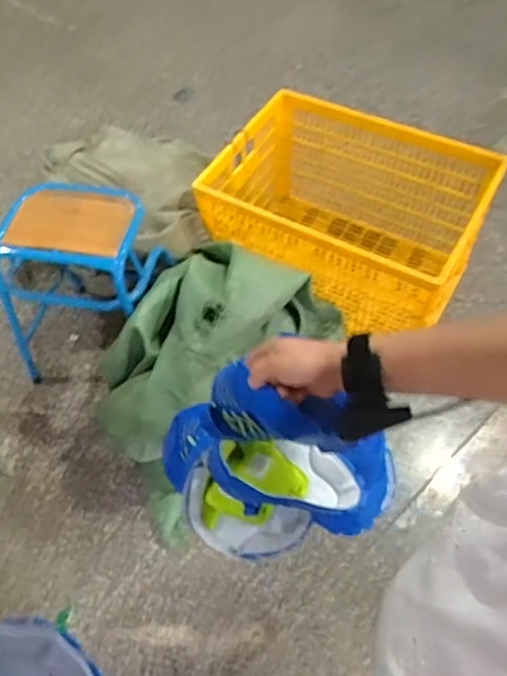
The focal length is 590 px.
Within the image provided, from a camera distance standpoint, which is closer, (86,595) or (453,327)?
(453,327)

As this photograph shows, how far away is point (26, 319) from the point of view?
1776mm

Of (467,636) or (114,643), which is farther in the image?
(114,643)

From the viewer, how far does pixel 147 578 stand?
137.8 cm

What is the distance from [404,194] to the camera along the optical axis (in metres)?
1.778

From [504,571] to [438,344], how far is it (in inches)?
10.73

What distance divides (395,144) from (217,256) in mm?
631

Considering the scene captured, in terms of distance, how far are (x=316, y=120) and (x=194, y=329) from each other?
0.849 metres

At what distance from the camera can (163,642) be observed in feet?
4.304

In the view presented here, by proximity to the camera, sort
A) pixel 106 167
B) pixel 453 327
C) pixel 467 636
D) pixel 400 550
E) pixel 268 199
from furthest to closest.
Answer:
pixel 268 199 > pixel 106 167 > pixel 400 550 > pixel 453 327 > pixel 467 636

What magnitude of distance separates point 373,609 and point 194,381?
631 mm

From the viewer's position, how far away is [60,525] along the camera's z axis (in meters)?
1.450

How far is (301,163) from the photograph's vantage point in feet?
6.172

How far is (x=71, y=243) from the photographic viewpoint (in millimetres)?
1248

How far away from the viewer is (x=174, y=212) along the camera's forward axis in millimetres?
1686

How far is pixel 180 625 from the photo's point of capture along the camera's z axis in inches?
52.32

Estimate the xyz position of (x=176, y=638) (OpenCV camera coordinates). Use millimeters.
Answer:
(-171, 655, 1318)

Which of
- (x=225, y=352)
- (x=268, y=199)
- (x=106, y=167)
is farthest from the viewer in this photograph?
(x=268, y=199)

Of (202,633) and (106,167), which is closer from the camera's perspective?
(202,633)

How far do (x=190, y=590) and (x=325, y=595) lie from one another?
30.2cm

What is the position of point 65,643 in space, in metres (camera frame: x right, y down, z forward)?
(-0.114, 0.183, 0.360)

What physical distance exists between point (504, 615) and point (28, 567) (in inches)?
53.59

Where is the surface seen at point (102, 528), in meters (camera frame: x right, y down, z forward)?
(-0.369, 0.462, 1.445)
